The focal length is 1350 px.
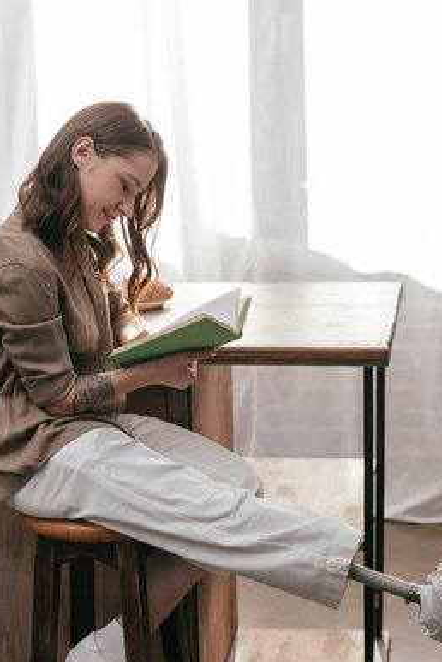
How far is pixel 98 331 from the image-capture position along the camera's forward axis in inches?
108

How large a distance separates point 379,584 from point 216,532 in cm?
35

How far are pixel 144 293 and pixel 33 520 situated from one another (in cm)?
84

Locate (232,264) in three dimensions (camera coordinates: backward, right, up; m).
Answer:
(-4.86, 0.04, 0.24)

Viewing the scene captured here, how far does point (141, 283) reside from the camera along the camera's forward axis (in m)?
2.96

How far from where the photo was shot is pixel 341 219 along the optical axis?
15.6 ft

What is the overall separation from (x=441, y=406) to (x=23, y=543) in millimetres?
2187

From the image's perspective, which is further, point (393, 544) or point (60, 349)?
point (393, 544)

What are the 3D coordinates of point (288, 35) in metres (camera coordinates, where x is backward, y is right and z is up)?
(-4.69, 0.23, 1.03)

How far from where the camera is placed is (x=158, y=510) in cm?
245

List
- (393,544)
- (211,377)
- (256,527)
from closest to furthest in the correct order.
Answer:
(256,527) → (211,377) → (393,544)

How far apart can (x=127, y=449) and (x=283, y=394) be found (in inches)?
93.1

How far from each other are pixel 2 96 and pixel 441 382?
6.13 feet

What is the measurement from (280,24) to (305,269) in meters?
0.85

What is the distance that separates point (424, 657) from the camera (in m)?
3.63

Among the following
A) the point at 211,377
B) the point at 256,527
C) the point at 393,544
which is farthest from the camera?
the point at 393,544

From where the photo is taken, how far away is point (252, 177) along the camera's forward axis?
15.7ft

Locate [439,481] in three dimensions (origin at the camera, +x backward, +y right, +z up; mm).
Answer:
(-4790, 774, -535)

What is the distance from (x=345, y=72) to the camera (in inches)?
184

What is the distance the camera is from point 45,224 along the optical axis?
259 centimetres

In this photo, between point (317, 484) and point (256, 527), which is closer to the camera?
point (256, 527)

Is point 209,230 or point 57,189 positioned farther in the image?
point 209,230

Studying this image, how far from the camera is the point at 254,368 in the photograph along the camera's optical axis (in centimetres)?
481
